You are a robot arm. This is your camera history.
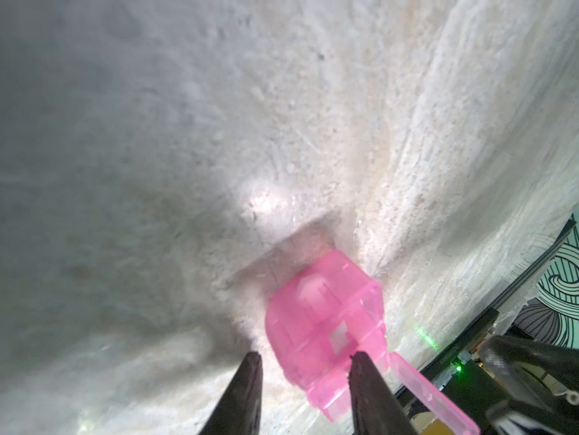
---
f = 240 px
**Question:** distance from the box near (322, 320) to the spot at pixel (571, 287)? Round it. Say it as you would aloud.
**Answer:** Sixty-one centimetres.

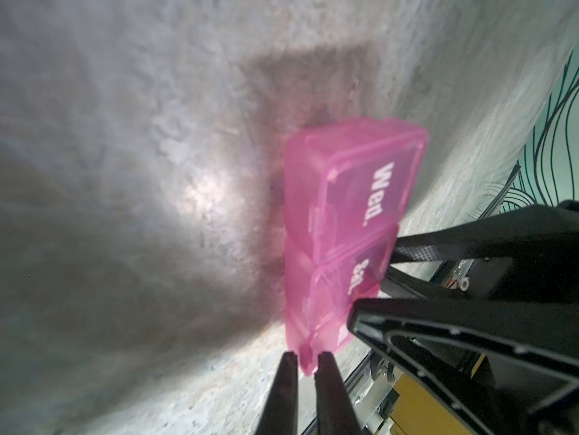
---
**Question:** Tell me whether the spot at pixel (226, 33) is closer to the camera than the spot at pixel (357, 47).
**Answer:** Yes.

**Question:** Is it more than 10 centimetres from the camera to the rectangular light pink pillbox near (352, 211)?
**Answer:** No.

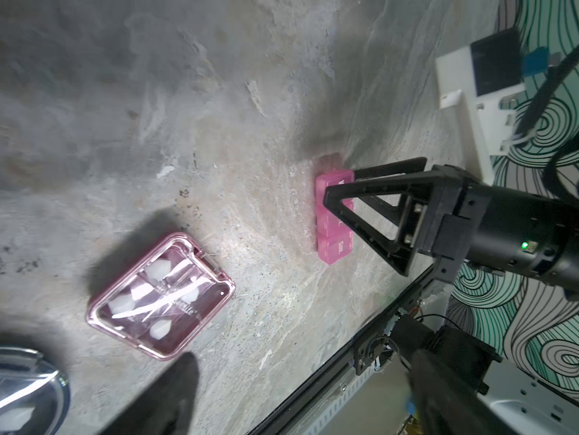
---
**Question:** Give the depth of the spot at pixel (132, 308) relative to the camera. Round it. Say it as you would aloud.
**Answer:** Sixteen centimetres.

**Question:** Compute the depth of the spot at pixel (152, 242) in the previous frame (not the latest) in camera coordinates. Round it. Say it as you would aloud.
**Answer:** Six centimetres.

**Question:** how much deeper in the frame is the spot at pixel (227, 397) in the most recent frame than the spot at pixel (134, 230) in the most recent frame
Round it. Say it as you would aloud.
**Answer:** Nine centimetres.

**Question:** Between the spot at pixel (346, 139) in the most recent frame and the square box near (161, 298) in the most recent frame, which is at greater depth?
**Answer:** The spot at pixel (346, 139) in the most recent frame.

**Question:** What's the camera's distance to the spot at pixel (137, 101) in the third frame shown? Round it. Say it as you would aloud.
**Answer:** Fourteen centimetres.

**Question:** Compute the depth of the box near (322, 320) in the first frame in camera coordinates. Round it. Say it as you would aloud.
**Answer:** Eight centimetres.

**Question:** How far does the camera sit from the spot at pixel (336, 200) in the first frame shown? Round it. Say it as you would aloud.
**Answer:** Eight centimetres.

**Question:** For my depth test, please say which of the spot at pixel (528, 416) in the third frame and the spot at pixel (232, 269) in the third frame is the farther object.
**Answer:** The spot at pixel (528, 416) in the third frame.

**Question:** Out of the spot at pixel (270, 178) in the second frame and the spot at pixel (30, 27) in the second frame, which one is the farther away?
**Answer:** The spot at pixel (270, 178) in the second frame.

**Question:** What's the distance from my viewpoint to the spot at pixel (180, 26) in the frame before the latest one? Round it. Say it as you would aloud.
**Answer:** Four centimetres.

